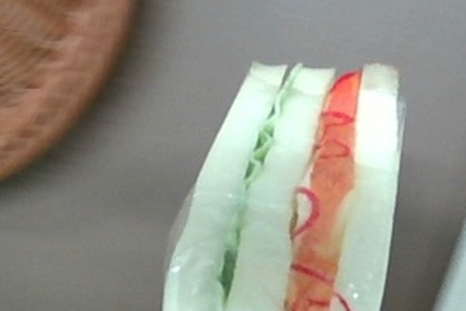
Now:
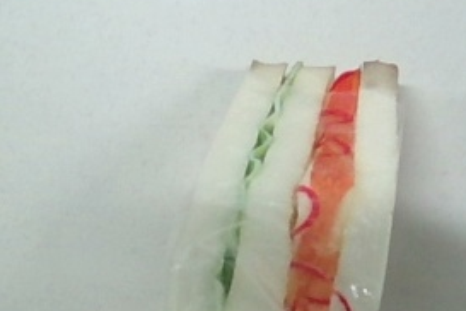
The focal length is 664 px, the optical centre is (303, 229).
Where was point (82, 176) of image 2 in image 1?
out of view
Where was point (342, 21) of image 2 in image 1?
out of view
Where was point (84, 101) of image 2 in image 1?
out of view
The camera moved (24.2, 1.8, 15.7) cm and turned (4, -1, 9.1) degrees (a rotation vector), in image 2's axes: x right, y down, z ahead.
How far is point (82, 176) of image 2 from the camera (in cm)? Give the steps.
In image 1: out of view, so can't triangulate
Depth ≈ 23.3 cm
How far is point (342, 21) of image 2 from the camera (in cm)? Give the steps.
In image 1: out of view, so can't triangulate
Depth ≈ 21.9 cm
